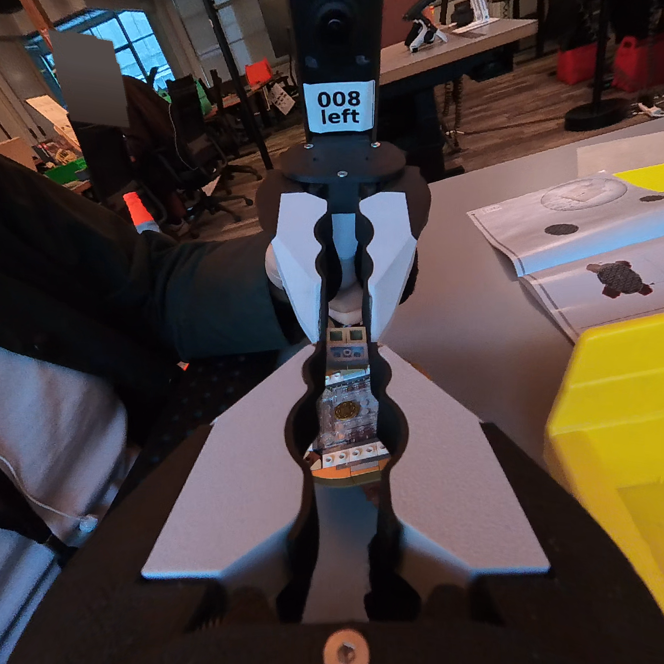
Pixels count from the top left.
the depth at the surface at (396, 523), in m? Estimated at 0.067 metres.
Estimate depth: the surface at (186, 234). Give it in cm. Close to 361.6 centimetres.
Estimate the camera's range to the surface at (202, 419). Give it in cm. Looks like 32.5 centimetres.
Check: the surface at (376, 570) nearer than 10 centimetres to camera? No
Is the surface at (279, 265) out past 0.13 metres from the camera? Yes
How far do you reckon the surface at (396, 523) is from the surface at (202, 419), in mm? Just about 286 millimetres.
